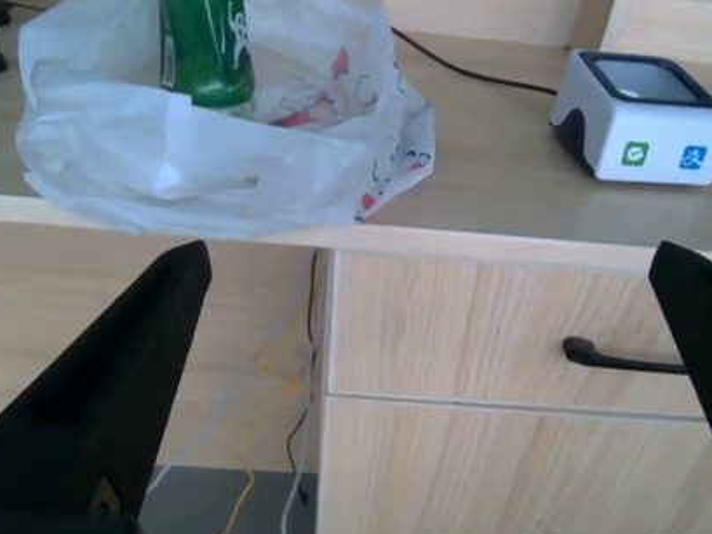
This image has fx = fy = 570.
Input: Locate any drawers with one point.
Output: (533,359)
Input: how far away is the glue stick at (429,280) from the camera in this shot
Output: not in the image
